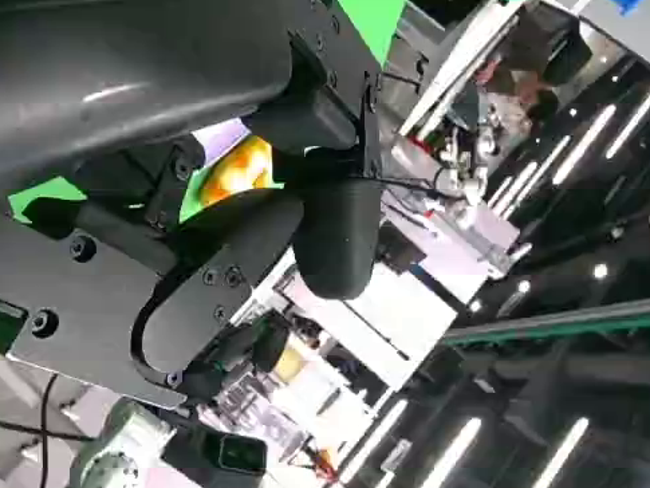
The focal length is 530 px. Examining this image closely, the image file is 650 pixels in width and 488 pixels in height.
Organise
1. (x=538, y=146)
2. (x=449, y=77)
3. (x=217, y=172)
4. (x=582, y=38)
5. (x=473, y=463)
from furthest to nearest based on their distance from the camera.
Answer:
(x=538, y=146), (x=473, y=463), (x=582, y=38), (x=449, y=77), (x=217, y=172)

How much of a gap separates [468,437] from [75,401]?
9.549 feet

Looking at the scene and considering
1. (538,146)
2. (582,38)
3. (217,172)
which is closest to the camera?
(217,172)

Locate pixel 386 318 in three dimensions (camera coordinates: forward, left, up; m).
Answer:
(3.640, -0.417, -0.508)

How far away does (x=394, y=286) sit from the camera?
3.633 metres

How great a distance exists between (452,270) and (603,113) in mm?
2882

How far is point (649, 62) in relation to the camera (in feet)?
3.942

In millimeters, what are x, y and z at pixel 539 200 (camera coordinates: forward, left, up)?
(5494, -2196, 450)

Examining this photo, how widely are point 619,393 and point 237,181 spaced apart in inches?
135.30

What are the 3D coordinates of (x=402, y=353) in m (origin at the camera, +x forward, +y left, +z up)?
(3.654, -0.528, -0.749)

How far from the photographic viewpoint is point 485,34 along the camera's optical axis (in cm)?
140.8

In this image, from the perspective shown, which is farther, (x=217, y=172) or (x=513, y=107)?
(x=513, y=107)

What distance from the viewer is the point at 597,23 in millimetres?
1219

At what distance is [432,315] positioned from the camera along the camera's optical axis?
3.635 metres

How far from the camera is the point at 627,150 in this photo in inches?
196.00

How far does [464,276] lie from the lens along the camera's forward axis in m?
3.619

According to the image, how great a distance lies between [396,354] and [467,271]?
0.744m

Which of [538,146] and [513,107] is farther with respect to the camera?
[538,146]

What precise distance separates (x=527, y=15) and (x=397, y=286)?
1.841 metres

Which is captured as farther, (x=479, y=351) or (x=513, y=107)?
(x=479, y=351)

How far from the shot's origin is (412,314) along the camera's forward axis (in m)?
3.638

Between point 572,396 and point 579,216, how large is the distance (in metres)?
2.149

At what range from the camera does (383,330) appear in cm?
364.2
